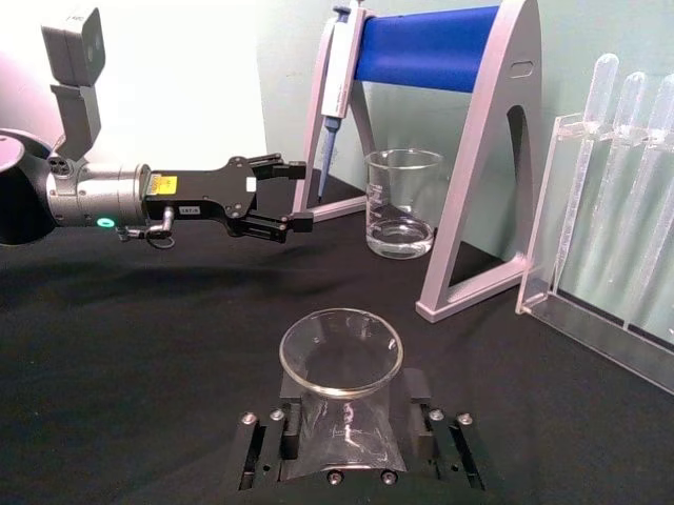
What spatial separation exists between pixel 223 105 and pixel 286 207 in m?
0.49

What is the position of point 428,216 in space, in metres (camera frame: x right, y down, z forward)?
(0.116, -0.045, 0.513)

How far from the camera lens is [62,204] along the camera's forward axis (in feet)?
1.14

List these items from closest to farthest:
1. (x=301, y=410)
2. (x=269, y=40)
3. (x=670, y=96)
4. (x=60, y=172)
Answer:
1. (x=301, y=410)
2. (x=670, y=96)
3. (x=60, y=172)
4. (x=269, y=40)

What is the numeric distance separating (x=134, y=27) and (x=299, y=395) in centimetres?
98.5

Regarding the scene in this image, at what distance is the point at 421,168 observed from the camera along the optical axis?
0.46 metres

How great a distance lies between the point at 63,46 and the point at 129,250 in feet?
1.11

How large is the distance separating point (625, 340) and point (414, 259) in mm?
229

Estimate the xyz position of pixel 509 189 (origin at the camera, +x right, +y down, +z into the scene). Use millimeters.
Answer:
(201, -72, 475)

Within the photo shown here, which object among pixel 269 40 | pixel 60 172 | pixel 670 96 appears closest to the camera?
pixel 670 96

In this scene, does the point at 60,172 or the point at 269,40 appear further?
the point at 269,40

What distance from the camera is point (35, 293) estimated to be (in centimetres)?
46.7

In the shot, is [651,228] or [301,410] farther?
[651,228]

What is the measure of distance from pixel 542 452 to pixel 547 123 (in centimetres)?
30.8

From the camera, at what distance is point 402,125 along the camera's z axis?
60.1 centimetres

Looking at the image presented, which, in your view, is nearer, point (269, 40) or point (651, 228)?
point (651, 228)

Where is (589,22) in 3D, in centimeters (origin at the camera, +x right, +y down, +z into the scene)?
(22.0, -19.9, 35.5)

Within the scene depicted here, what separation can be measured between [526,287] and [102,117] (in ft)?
3.06

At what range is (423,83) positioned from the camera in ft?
1.31

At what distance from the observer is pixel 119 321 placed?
0.41 m

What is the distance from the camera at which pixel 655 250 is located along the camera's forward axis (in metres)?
0.35

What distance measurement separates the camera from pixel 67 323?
412 mm

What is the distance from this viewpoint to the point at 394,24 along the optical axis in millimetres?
431
